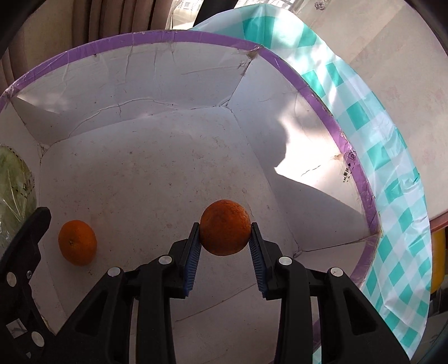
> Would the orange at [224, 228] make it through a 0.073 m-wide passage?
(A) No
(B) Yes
(B) Yes
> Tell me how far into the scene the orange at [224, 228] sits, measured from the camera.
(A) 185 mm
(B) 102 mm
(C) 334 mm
(B) 102 mm
